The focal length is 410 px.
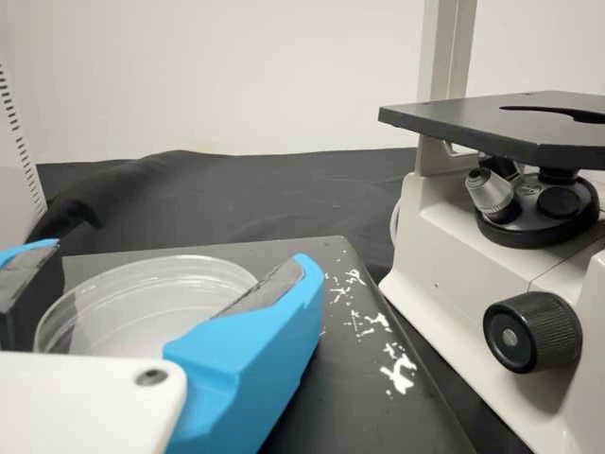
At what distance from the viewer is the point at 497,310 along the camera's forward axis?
255mm

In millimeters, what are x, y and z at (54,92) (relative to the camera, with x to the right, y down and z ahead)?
(-605, -326, 1014)

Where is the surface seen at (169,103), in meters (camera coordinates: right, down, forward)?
(-0.331, -0.304, 1.028)

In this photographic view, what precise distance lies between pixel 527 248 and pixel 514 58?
32.40 inches

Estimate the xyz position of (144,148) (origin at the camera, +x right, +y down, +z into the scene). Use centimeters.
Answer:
(-41.3, -20.3, 107.7)

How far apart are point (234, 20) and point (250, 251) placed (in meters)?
0.87

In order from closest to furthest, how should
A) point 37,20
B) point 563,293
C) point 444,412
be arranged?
point 444,412 → point 563,293 → point 37,20

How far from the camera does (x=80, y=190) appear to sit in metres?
0.62

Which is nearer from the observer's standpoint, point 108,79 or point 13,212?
point 13,212

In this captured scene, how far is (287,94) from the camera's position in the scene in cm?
102.1

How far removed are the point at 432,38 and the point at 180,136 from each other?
0.81m

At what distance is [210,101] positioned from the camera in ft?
3.37

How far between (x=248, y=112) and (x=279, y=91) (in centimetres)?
9.4

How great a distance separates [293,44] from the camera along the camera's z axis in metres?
0.97

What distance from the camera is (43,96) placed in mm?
1017

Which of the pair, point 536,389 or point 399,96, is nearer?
point 536,389

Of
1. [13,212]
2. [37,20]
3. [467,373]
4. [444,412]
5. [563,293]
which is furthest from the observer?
[37,20]

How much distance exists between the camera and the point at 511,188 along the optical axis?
0.28 meters

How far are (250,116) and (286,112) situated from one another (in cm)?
9.2

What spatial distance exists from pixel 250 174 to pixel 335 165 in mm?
175

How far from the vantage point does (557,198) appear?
0.932 ft

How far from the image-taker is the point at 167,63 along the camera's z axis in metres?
0.99
